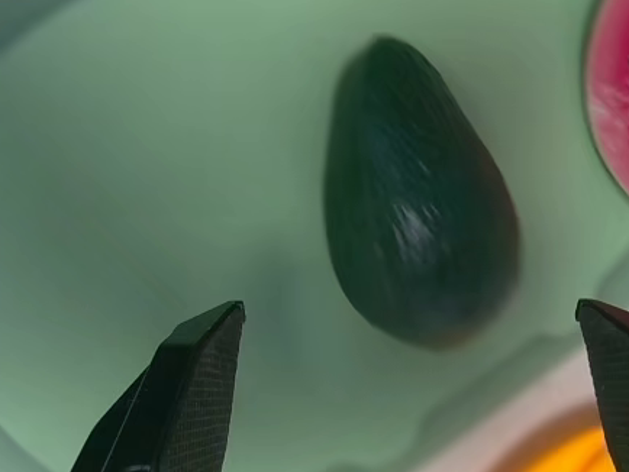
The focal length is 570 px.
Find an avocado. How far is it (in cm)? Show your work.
Location: (419, 207)
Endpoints: (329, 247), (486, 148)
Size in the image = √((486 - 329)² + (247 - 148)²) = 186 px
Physical size ≈ 5.8 cm
Distance from the camera = focal length · physical size / size in the image = 570 · 5.8 / 186 = 17.8 cm
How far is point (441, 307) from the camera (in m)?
0.18
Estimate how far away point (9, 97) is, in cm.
14.8
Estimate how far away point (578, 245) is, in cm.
22.0
